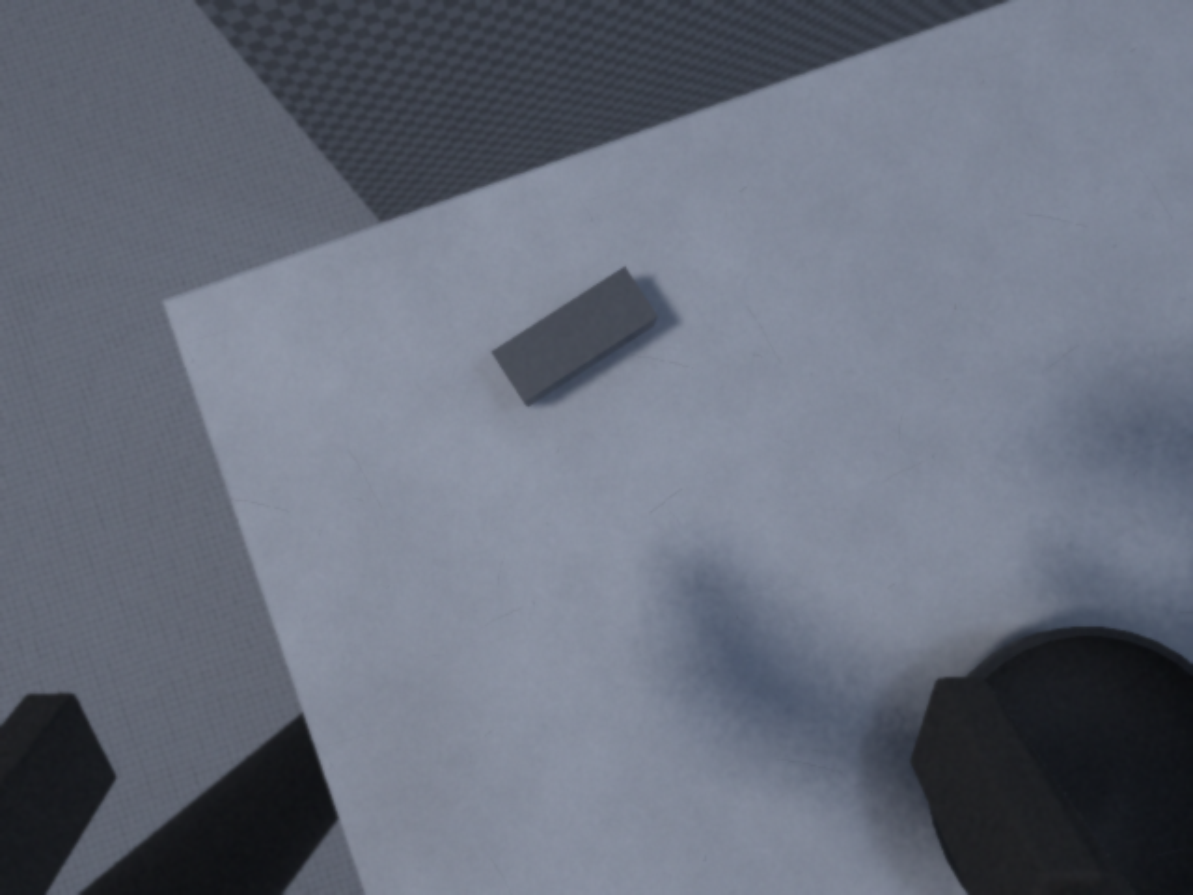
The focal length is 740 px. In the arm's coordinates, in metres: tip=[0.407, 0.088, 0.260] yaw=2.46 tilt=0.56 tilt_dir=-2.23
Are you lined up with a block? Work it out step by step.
Block: at (575, 336)
Where the gripper would land: (563, 570)
Gap right in the image ≈ 0.005 m
Gap up in the image ≈ 0.080 m
Image right, in the arm's axes = (cos(yaw), sin(yaw)) = (cos(2.46), sin(2.46)) = (-0.777, 0.630)
Image up, in the arm's axes = (-sin(yaw), cos(yaw)) = (-0.630, -0.777)
Move = gap right * image right + gap up * image up = 0.005 * (-0.777, 0.630) + 0.080 * (-0.630, -0.777) = (-0.054, -0.059) m
Target = tip + move = (0.407, 0.088) + (-0.054, -0.059) = (0.353, 0.029) m
Distance to move = sqrt((-0.054)^2 + (-0.059)^2) = 0.080 m
Lined up (within 0.02 m)? 0.080 >= 0.02, so no
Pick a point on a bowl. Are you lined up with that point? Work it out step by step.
Bowl: at (1110, 741)
Where the gripper would land: (563, 570)
Gap right in the image ≈ 0.188 m
Gap up in the image ≈ -0.061 m
Image right, in the arm's axes = (cos(yaw), sin(yaw)) = (cos(2.46), sin(2.46)) = (-0.777, 0.630)
Image up, in the arm's axes = (-sin(yaw), cos(yaw)) = (-0.630, -0.777)
Move = gap right * image right + gap up * image up = 0.188 * (-0.777, 0.630) + (-0.061) * (-0.630, -0.777) = (-0.108, 0.166) m
Target = tip + move = (0.407, 0.088) + (-0.108, 0.166) = (0.299, 0.254) m
Distance to move = sqrt((-0.108)^2 + 0.166^2) = 0.198 m
Lined up (within 0.02 m)? 0.198 >= 0.02, so no
